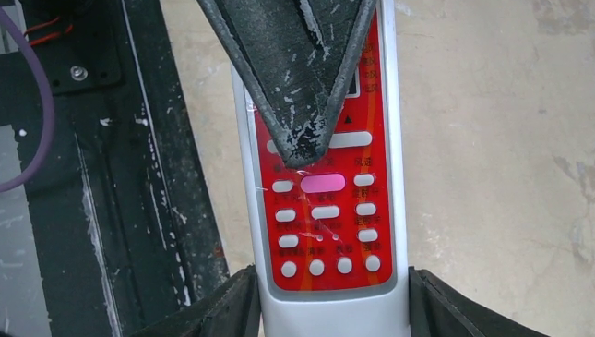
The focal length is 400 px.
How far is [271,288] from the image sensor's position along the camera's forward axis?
0.443 feet

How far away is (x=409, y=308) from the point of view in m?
0.126

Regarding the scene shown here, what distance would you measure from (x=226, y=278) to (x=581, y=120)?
0.421 metres

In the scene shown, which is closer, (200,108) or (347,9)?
(347,9)

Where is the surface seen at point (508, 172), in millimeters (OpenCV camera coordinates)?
(226, 4, 405)

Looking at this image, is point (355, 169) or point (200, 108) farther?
point (200, 108)

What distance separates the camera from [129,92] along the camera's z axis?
39.9 cm

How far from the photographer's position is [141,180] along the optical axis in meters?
0.382

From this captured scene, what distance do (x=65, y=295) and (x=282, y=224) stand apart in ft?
0.997

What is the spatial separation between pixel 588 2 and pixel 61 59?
1.902 ft

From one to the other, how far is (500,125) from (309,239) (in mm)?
364

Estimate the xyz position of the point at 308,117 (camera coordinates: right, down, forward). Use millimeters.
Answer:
(3, -14, 113)

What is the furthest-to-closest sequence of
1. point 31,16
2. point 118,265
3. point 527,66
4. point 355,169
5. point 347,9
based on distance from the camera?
point 527,66 > point 31,16 > point 118,265 > point 355,169 > point 347,9

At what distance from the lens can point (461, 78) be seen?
0.425 m

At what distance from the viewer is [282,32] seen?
11.0cm

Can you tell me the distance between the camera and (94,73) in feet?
1.290

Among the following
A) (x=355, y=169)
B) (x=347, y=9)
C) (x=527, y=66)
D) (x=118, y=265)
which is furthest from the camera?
(x=527, y=66)

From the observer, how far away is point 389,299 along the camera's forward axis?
13.3 cm

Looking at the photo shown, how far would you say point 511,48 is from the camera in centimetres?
43.7

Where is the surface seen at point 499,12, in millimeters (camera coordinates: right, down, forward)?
(233, -180, 447)

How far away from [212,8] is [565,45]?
0.486 m

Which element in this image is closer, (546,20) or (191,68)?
(191,68)

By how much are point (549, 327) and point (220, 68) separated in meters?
0.422
